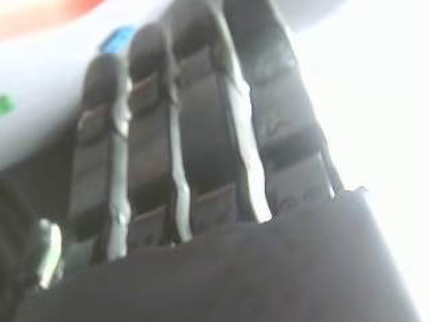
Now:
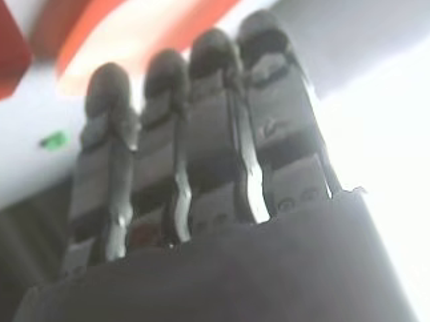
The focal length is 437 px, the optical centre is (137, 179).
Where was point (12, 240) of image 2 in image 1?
out of view
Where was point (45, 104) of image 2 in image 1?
out of view
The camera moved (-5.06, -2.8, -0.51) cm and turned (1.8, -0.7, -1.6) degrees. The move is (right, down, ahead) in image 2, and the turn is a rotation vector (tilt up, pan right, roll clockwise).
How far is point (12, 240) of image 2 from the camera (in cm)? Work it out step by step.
Same point in image 1: out of view, so can't triangulate
Depth by eye ~ 80.2 cm
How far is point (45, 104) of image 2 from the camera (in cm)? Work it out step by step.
Same point in image 1: out of view, so can't triangulate
Depth by eye ~ 37.0 cm
